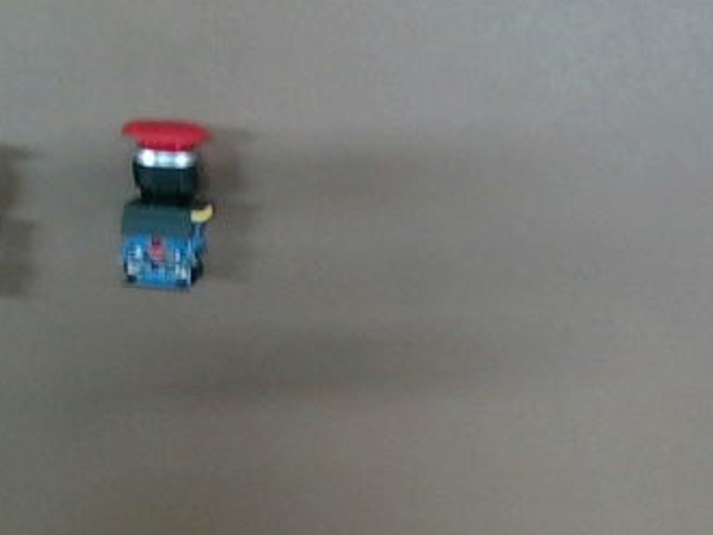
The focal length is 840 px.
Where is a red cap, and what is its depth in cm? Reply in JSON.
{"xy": [170, 137], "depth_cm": 38.5}
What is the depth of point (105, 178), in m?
0.419
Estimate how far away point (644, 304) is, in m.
0.438
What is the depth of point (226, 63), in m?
0.407
